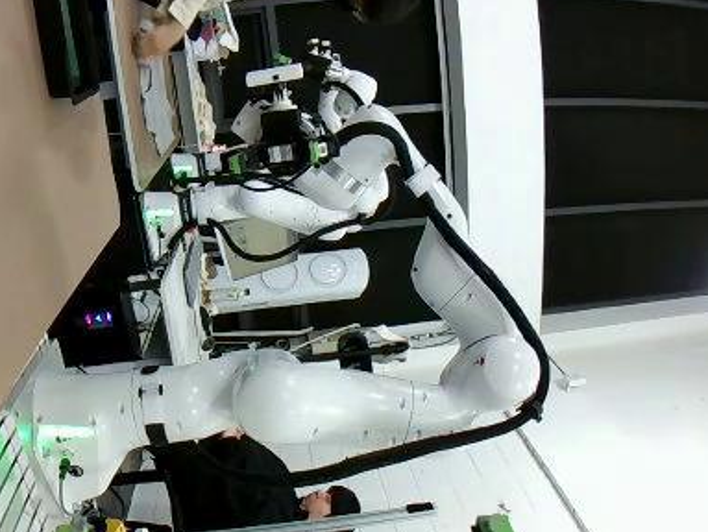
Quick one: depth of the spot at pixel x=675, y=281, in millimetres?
I'd say 5579 millimetres.
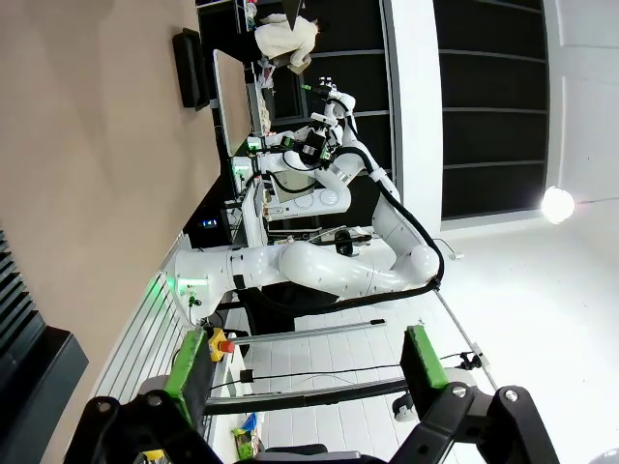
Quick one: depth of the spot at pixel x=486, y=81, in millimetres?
I'd say 4384 millimetres.
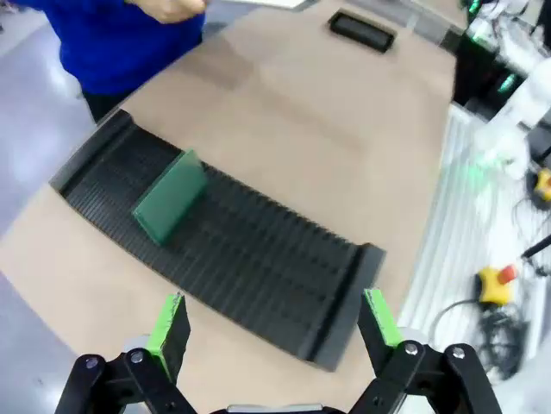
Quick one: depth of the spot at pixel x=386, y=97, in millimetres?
I'd say 649 millimetres.
